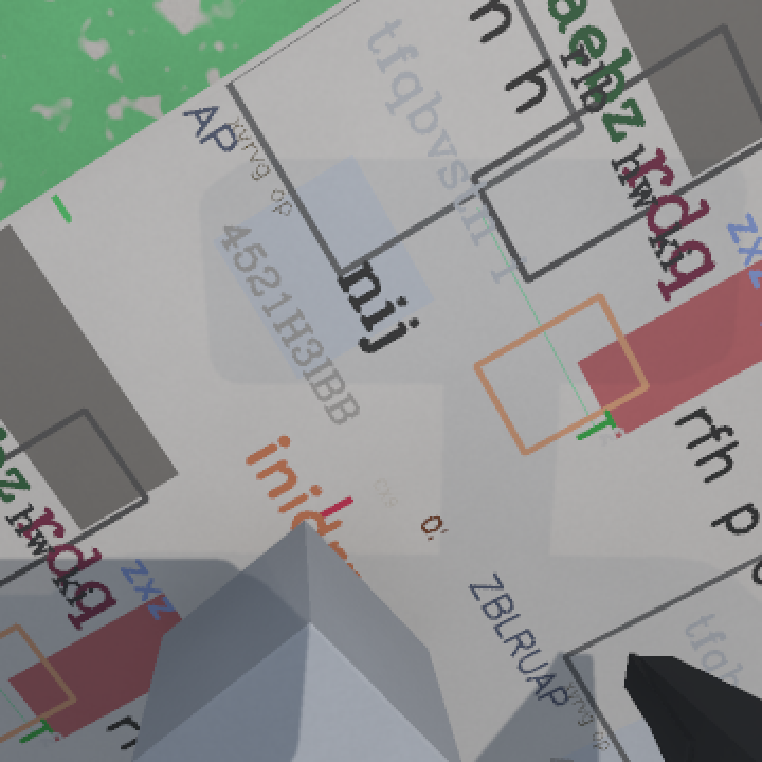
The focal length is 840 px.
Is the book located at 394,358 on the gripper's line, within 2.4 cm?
no
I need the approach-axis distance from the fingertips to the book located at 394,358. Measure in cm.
about 1.4 cm
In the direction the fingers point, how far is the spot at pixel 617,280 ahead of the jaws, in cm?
about 1.4 cm
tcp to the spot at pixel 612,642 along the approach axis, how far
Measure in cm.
about 1.3 cm
